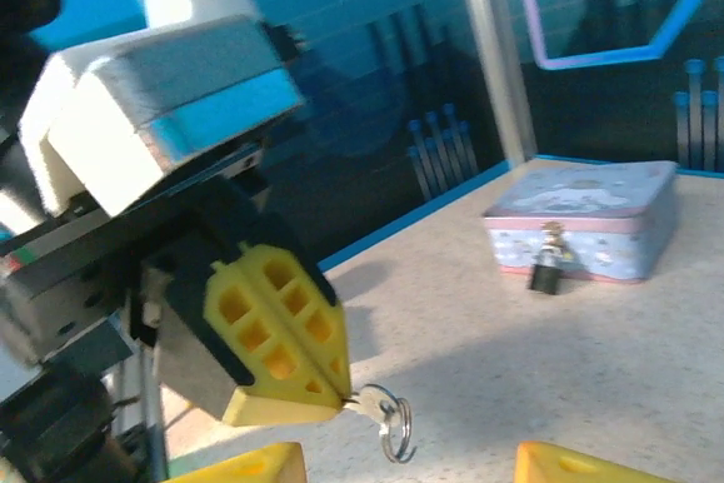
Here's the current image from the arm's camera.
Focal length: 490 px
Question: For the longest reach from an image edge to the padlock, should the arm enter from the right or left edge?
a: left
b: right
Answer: a

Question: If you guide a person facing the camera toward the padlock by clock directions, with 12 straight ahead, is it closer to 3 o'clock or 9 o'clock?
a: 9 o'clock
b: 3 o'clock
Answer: a

